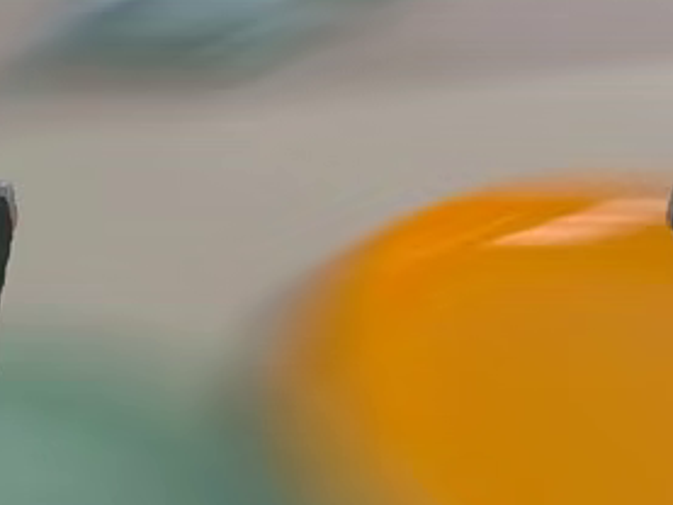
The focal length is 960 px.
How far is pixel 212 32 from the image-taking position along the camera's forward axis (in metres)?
0.44

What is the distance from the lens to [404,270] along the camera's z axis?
27.8 cm

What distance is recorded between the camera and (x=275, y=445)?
218 mm

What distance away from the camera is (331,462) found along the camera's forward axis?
21.5 centimetres
